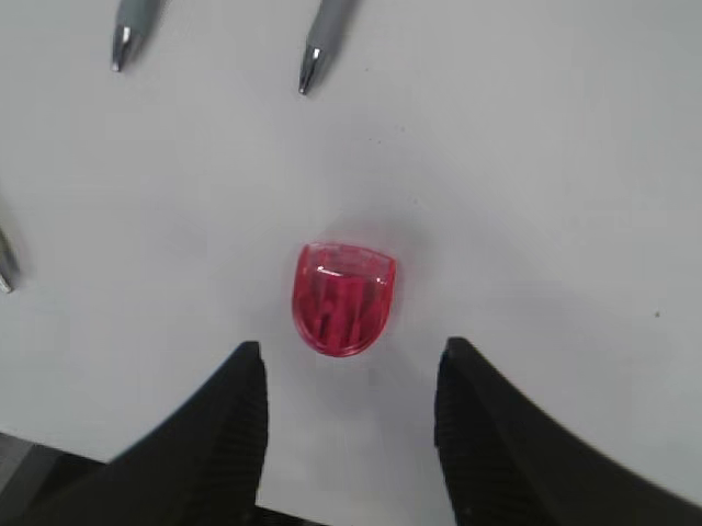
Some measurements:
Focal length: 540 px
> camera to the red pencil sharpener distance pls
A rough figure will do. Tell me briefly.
Looks like 20cm.
